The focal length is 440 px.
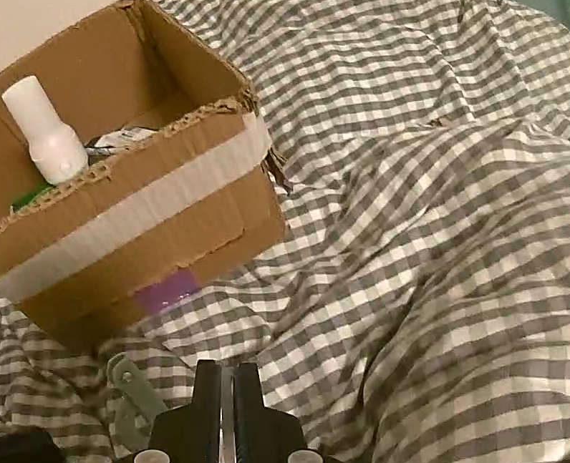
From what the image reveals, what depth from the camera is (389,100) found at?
403mm

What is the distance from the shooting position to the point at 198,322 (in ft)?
1.118

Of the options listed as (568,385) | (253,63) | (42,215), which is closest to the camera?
(568,385)

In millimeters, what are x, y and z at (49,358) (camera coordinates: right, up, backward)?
(-183, -99, -301)

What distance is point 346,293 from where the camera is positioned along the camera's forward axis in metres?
0.332

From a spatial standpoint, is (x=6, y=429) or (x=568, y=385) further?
(x=6, y=429)

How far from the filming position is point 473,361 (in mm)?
204

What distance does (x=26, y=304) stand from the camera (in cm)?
27.5

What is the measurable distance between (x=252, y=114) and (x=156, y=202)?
0.085 m

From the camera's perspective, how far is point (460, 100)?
380mm

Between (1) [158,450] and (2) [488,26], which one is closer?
(1) [158,450]

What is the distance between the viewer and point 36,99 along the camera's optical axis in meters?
0.316

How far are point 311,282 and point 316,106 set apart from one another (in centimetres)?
17.0

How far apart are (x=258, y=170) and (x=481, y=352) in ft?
0.623

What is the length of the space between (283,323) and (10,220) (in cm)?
21.1

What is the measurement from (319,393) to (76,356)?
0.189 m

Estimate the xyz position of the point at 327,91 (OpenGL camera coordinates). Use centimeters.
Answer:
(4.3, 13.3, -40.9)

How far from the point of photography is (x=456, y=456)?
163 millimetres

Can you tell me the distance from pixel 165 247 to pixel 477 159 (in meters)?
0.240

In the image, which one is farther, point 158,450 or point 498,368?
point 498,368

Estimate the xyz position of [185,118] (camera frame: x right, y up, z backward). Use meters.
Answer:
(-0.059, 0.070, -0.259)

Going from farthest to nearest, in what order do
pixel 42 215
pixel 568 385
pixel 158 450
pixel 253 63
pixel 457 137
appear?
pixel 253 63
pixel 457 137
pixel 42 215
pixel 568 385
pixel 158 450

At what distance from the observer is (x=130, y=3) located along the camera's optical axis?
0.428 meters
